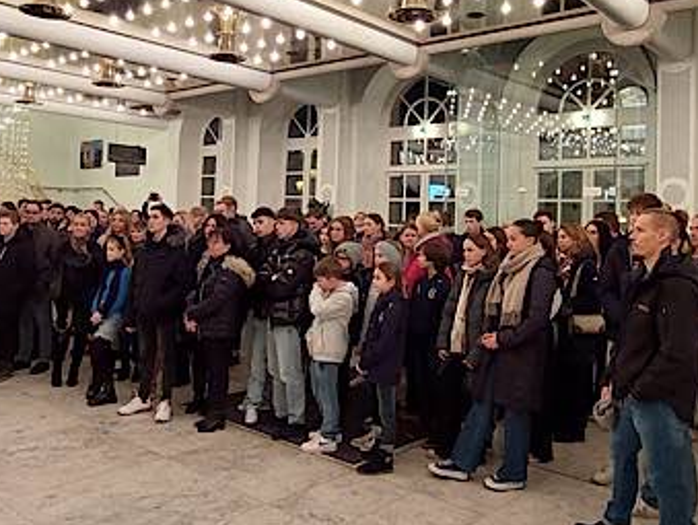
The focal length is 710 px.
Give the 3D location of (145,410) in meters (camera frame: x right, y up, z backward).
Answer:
(-1.57, -1.11, -5.66)

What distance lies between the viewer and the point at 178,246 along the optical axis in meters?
5.54

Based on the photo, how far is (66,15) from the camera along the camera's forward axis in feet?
24.5

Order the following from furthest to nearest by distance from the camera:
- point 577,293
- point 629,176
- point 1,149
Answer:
1. point 1,149
2. point 629,176
3. point 577,293

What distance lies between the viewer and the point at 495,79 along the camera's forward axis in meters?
11.3

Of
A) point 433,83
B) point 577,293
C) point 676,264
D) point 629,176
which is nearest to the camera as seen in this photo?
point 676,264

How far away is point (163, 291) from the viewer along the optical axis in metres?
5.53

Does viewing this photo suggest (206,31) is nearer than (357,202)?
Yes

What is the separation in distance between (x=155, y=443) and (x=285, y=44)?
25.3 feet

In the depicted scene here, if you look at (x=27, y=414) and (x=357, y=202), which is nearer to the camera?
(x=27, y=414)

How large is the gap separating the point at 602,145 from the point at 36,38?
821cm

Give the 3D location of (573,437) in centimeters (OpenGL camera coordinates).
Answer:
(163, -123, -523)

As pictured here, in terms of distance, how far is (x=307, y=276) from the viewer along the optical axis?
16.8 ft

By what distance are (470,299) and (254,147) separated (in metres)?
11.3

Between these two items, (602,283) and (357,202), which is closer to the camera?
(602,283)

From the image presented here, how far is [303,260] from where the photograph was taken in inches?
201

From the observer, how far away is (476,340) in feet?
14.2

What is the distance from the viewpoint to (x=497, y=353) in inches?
163

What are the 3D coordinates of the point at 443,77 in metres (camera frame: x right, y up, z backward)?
(1.53, 3.03, -11.12)

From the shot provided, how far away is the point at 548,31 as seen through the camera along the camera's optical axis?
9.06m

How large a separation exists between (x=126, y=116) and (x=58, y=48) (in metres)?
6.84

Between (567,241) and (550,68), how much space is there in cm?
671

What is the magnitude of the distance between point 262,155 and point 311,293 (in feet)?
34.1
